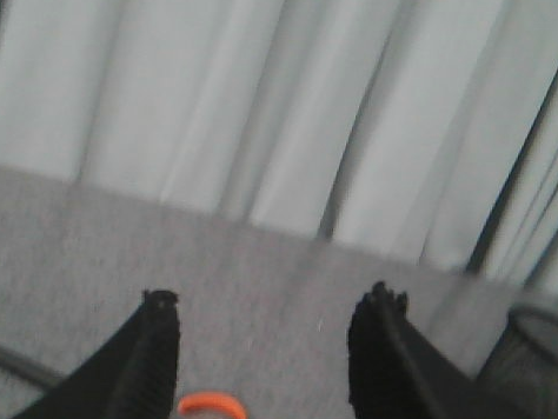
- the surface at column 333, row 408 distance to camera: 441 millimeters.
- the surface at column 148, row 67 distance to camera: 596 millimeters.
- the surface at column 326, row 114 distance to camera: 642 millimeters.
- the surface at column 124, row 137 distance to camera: 625 millimeters.
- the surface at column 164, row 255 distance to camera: 542 millimeters.
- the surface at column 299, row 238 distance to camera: 695 millimeters.
